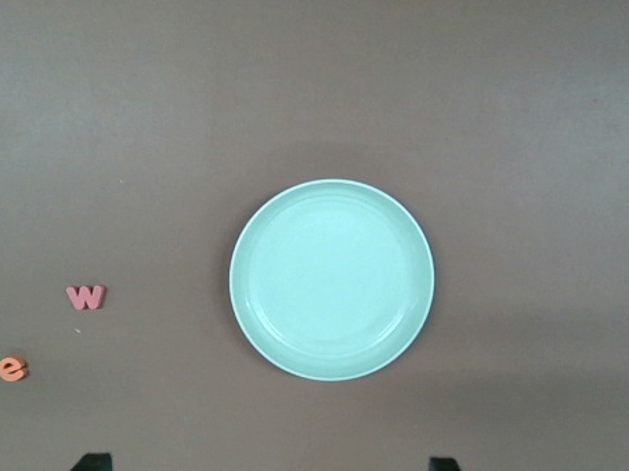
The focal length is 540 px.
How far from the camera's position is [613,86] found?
0.534 m

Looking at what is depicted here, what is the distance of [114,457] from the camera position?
553mm

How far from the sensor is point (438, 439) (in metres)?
0.557

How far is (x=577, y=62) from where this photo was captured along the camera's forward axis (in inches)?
20.92

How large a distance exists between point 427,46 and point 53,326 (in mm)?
468

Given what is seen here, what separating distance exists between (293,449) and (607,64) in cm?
50.1

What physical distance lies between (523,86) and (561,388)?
314mm

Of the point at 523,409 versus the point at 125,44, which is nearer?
the point at 125,44

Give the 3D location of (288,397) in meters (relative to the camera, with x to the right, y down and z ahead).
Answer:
(-0.028, 0.170, 0.551)

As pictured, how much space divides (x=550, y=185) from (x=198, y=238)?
357 millimetres

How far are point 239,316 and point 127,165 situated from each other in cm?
18.6

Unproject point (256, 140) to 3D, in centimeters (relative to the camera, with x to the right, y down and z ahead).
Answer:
(-5.7, -9.2, 53.1)

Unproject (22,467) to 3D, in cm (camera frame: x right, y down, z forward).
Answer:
(-31.4, 25.0, 55.2)

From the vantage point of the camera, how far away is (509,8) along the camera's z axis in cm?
52.7

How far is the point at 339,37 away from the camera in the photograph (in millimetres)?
525

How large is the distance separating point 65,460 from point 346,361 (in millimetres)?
321

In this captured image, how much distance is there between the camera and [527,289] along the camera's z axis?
1.794 ft

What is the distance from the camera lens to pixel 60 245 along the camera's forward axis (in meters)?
0.534

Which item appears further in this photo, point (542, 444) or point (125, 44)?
point (542, 444)

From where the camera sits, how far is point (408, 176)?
0.536m
